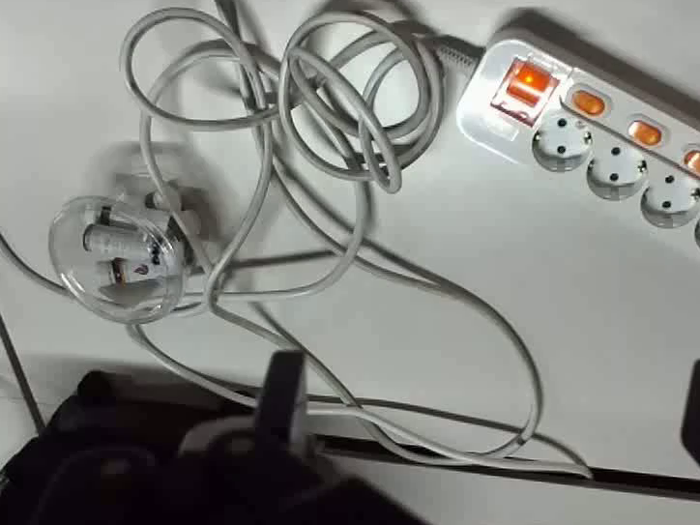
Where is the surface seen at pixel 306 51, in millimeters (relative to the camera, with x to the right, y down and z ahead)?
(-31, -147, 507)

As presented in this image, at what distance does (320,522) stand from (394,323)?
550 millimetres

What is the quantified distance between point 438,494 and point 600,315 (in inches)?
10.66

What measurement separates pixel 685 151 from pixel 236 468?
44.2 cm

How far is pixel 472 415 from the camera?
2.181ft

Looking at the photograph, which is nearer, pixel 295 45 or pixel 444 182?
pixel 295 45

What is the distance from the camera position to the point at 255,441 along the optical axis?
4.56 inches

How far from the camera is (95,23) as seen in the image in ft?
1.876

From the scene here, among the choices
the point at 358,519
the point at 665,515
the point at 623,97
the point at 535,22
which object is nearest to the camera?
the point at 358,519

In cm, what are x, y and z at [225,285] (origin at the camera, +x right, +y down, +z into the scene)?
(-11.6, 2.2, 66.6)

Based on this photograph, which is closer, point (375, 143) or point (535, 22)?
point (535, 22)

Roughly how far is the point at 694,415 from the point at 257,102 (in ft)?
1.475

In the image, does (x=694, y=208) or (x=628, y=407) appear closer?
(x=694, y=208)

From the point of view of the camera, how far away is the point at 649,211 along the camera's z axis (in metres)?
0.498

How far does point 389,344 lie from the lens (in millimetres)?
650

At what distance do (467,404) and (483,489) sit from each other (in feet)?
0.354

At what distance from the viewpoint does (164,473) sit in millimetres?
115

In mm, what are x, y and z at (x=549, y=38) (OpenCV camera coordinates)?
(137, -154, 492)

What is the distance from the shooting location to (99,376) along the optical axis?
77.0 cm

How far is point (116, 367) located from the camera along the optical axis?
0.762 meters

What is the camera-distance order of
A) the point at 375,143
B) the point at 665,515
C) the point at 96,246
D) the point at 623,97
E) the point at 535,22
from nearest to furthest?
1. the point at 623,97
2. the point at 535,22
3. the point at 375,143
4. the point at 96,246
5. the point at 665,515

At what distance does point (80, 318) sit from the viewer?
73.7 centimetres

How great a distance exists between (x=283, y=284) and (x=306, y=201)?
89 mm
